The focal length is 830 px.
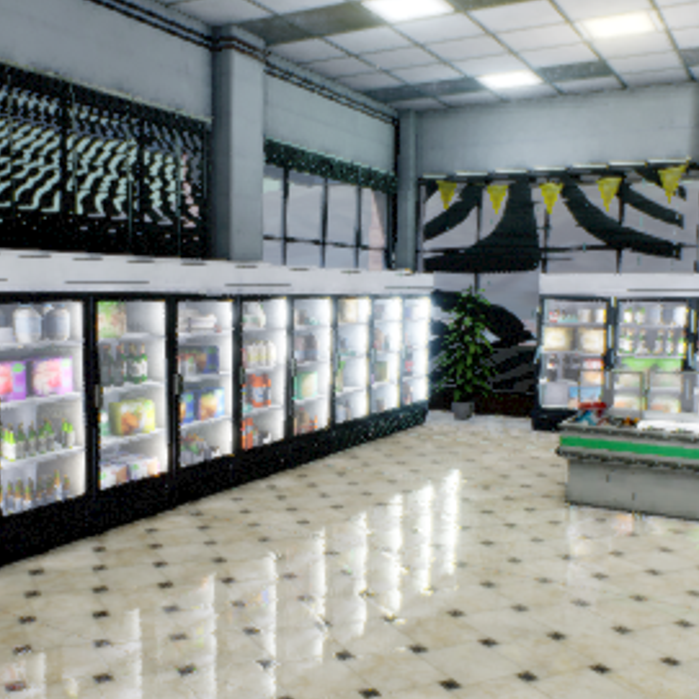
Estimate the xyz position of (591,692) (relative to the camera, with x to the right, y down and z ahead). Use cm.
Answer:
(123, 178, 427)

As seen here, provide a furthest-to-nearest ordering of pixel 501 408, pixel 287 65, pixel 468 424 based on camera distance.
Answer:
pixel 501 408 > pixel 468 424 > pixel 287 65

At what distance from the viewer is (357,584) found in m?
5.72

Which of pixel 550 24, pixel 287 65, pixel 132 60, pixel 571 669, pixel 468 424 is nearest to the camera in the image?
pixel 571 669

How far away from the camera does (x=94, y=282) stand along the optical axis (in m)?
6.49

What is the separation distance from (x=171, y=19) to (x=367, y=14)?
2115 mm

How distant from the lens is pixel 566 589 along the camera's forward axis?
19.0ft

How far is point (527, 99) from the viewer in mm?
13346

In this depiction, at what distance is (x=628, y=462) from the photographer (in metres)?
7.81

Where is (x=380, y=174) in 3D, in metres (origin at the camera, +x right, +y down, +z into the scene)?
(0.43, -2.74, 13.36)

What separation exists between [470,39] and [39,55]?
16.9 ft

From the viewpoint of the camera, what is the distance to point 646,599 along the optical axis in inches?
222

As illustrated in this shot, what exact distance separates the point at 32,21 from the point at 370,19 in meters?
3.75

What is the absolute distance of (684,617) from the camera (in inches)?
211

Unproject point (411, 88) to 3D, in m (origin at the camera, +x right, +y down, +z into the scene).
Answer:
(0.85, -3.83, 12.61)

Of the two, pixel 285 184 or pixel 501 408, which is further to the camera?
pixel 501 408

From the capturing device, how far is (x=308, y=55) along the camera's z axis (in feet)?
35.3

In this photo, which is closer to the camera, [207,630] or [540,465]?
[207,630]

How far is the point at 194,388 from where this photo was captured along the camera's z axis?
8.38 m

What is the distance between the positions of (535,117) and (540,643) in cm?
1016

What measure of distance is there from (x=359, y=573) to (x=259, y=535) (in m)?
1.19

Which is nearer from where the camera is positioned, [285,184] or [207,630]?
[207,630]

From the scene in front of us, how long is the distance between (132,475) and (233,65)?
5005mm
